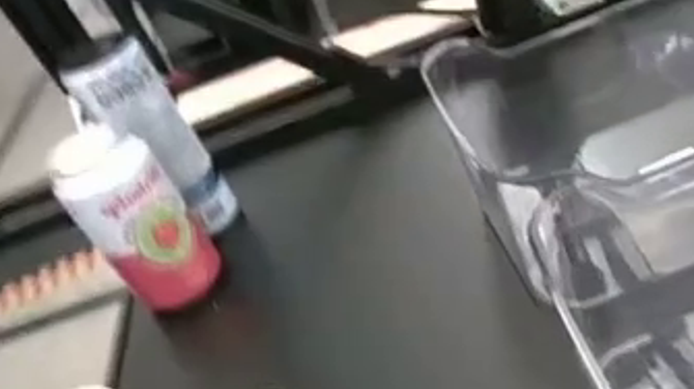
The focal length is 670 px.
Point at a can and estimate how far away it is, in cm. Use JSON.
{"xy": [117, 193], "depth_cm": 43.2}
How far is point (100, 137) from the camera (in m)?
0.438
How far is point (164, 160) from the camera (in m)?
0.509
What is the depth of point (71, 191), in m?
0.426
